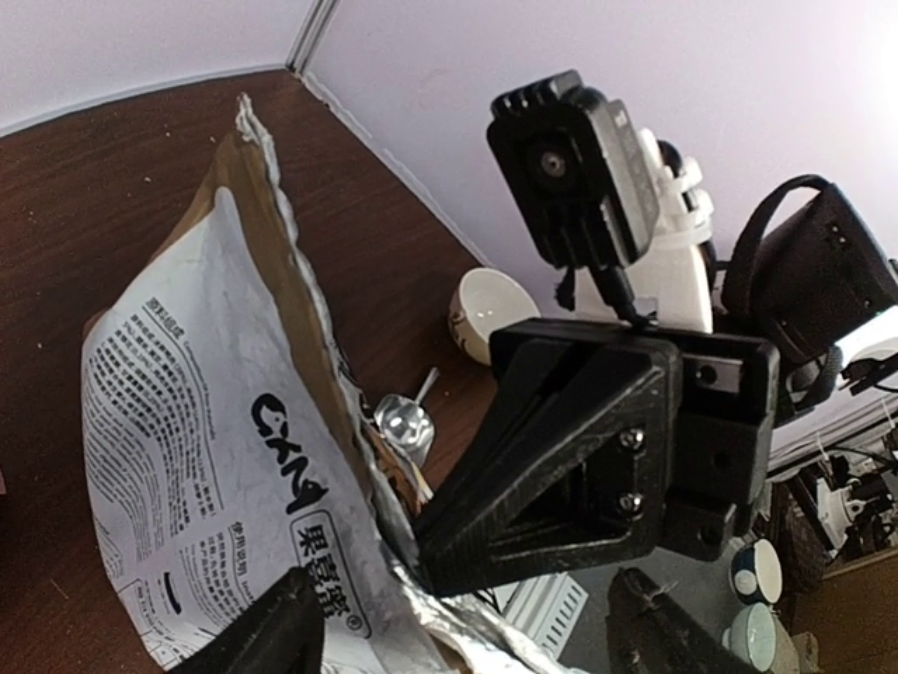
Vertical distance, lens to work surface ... 0.384 metres.
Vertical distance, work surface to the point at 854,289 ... 0.379 metres.
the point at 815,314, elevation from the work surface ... 0.360 metres.
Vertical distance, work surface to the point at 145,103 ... 0.000 metres.
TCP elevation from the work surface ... 0.294 metres.
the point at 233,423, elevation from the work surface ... 0.229 metres.
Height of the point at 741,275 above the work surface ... 0.341 metres.
